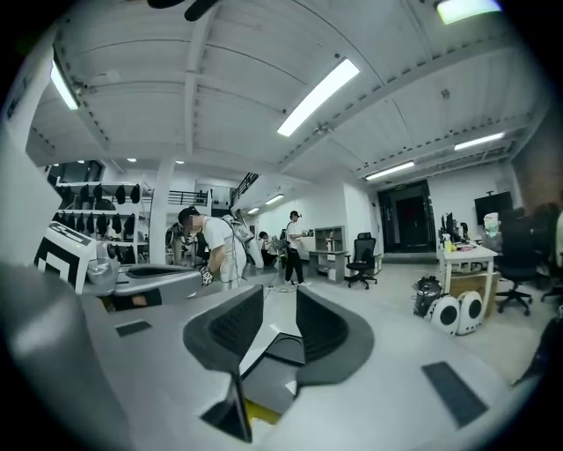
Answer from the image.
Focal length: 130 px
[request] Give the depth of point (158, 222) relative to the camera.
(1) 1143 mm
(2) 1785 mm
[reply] (2) 1785 mm
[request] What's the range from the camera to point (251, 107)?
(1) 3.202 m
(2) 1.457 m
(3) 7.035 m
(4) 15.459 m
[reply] (2) 1.457 m
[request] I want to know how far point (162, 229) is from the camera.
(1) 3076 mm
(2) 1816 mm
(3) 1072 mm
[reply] (2) 1816 mm
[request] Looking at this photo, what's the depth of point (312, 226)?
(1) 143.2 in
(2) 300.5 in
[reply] (1) 143.2 in
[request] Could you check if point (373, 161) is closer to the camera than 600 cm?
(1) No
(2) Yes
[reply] (2) Yes
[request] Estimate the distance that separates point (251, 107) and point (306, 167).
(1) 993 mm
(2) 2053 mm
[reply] (2) 2053 mm
